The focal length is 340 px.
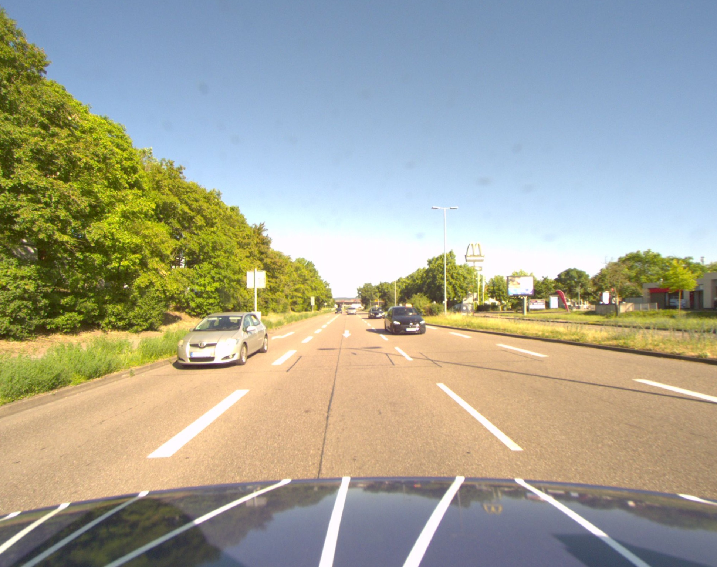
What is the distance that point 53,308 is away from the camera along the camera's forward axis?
11807 millimetres

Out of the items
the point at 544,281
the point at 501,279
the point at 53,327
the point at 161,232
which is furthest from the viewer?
the point at 501,279

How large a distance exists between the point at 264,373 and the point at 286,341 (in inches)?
322

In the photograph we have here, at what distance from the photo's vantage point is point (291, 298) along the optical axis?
207ft

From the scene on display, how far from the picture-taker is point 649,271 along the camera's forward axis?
6601cm

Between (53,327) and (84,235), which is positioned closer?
(84,235)

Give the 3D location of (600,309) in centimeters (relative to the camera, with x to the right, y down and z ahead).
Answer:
(3016, 339, 4310)

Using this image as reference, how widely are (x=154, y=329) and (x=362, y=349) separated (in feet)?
37.3

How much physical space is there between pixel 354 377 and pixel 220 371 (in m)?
3.95

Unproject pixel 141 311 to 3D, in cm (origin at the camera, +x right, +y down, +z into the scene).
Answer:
(-1020, 133, 1539)

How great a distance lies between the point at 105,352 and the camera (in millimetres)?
9049

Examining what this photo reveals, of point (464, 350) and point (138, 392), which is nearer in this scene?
point (138, 392)

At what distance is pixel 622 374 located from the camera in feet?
25.2

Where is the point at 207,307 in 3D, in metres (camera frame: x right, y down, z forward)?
(-11.31, 1.81, 24.64)

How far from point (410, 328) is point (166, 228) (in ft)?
55.6

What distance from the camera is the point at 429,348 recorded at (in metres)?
12.8

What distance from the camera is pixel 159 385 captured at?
7.63 metres

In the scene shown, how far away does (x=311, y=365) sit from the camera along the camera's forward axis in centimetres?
968

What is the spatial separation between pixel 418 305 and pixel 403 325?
653 inches

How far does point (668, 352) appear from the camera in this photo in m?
9.36

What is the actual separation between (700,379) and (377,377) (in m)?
6.67

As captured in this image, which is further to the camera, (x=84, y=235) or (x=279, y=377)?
(x=84, y=235)

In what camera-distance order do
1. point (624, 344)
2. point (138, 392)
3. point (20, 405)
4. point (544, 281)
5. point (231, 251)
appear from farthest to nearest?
point (544, 281) → point (231, 251) → point (624, 344) → point (138, 392) → point (20, 405)
